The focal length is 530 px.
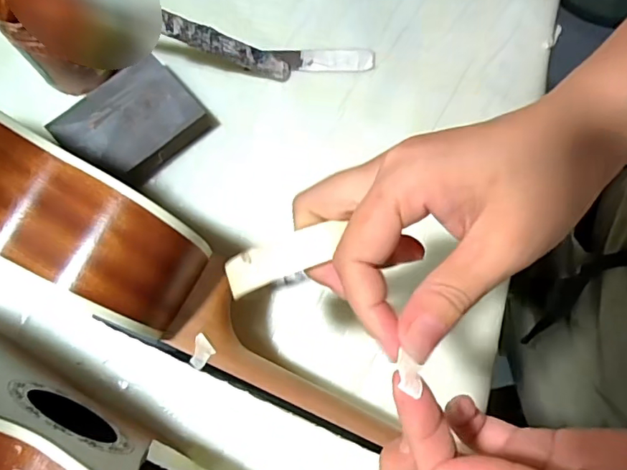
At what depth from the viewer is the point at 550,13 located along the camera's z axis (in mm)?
439

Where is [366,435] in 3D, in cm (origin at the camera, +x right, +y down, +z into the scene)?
(3.1, 11.6, 30.6)

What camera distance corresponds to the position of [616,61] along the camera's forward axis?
0.21m

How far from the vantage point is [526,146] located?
0.18m

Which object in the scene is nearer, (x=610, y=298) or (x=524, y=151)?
(x=524, y=151)

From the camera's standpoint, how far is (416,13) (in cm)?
43.7

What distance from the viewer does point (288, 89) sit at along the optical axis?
0.43 m

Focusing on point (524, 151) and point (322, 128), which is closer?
point (524, 151)

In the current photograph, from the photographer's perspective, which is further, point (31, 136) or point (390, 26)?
point (390, 26)

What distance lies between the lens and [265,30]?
43.4cm

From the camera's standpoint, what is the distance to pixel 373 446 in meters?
0.30

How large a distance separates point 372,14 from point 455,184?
304mm

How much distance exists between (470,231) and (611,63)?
0.10 meters

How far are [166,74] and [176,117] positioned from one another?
3.8 centimetres

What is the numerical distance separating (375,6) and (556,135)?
300 mm

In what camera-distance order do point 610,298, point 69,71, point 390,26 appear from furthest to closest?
point 390,26 > point 69,71 > point 610,298

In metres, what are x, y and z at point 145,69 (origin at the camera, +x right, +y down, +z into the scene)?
(-0.127, -0.125, 0.400)

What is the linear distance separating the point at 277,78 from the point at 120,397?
267mm

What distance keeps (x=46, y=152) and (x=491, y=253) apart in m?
0.22

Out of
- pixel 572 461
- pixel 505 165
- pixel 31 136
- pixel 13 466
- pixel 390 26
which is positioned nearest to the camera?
pixel 505 165

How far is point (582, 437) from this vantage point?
0.22 metres

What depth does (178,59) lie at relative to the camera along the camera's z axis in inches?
16.90

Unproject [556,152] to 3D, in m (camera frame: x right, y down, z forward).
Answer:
(0.083, -0.028, 0.180)
